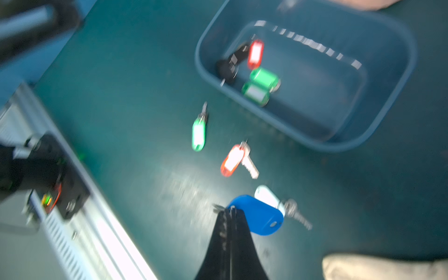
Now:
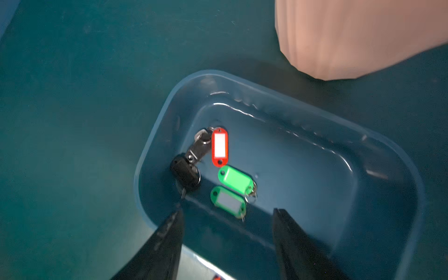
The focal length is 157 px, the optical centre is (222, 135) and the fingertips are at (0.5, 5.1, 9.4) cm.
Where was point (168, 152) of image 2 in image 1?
[217, 50]
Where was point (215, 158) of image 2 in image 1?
[250, 62]
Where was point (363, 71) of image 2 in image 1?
out of view
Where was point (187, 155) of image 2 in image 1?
[228, 60]
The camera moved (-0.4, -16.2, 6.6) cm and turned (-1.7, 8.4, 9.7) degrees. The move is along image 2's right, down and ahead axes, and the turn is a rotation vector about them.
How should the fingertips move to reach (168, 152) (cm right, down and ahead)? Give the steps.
In image 1: (217, 50)
Lens distortion: small, but non-square pixels can throw off triangulation
Depth by eye ≈ 19.9 cm
Right of the camera ≈ -6.8 cm
Down from the camera ≈ 2.0 cm
From the fingertips = (right, down, depth) - fingertips = (-6.8, 2.0, 19.9) - (0.5, 5.1, 9.4) = (-7.3, -3.1, 10.5) cm
Between the fingers? no
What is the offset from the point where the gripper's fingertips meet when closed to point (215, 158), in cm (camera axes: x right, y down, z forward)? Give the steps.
In image 1: (250, 62)
Lens distortion: small, but non-square pixels can throw off triangulation
Depth by eye ≈ 21.0 cm
Right of the camera ≈ -1.0 cm
Down from the camera ≈ 2.8 cm
From the fingertips = (right, down, depth) - fingertips = (-1.0, 2.8, 21.0) - (0.5, 5.1, 9.4) = (-1.5, -2.3, 11.6) cm
Between the fingers? no
